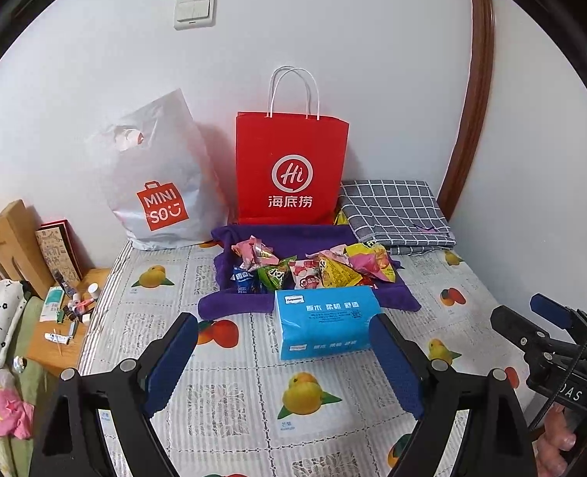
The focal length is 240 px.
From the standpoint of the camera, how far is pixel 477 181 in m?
0.591

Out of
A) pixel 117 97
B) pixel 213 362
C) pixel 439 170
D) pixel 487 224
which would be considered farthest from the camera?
pixel 439 170

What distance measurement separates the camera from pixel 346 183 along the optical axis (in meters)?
0.631

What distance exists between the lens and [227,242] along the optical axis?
18.20 inches

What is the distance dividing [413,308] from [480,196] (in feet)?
1.649

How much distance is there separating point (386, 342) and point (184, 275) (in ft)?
1.359

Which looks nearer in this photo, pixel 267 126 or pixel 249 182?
pixel 267 126

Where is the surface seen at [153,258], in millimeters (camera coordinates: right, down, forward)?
(-296, 40, 442)

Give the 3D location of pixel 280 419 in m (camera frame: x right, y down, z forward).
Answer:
(-0.013, 0.219, 0.229)

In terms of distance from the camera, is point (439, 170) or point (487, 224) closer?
point (487, 224)

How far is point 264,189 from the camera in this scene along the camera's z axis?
0.486 m

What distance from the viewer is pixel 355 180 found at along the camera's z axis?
2.090ft

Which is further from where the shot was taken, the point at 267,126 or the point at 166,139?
the point at 267,126

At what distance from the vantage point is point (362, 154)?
60.0 cm

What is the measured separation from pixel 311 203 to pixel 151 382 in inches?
19.30

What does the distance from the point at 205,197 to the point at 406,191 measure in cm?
55.1

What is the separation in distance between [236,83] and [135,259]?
17.39 inches

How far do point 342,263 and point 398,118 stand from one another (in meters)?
0.439

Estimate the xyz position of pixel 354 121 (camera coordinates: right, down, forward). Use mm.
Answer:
(156, -295, 538)

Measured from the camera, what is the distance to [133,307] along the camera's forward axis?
1.095ft

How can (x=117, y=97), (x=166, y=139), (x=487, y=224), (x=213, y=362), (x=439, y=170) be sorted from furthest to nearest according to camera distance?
(x=439, y=170) → (x=487, y=224) → (x=117, y=97) → (x=166, y=139) → (x=213, y=362)

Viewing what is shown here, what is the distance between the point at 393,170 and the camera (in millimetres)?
646

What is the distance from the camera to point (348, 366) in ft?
1.000
